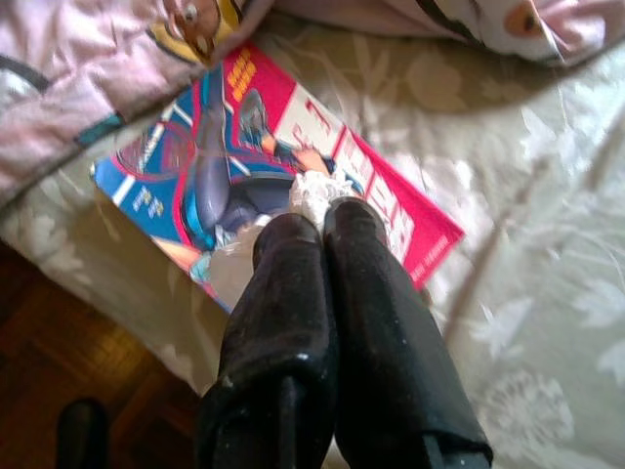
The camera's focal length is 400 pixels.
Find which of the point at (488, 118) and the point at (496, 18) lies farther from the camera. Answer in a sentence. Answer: The point at (488, 118) is deeper.
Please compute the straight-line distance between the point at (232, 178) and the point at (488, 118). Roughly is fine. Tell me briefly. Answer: About 20 centimetres.
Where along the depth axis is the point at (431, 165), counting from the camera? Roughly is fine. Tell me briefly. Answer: Approximately 28 centimetres.
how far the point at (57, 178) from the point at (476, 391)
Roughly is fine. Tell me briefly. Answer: Somewhere around 32 centimetres.
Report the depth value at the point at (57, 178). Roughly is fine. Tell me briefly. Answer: Depth: 27 centimetres.
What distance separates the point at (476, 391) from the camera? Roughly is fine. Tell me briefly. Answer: Looks like 26 centimetres.
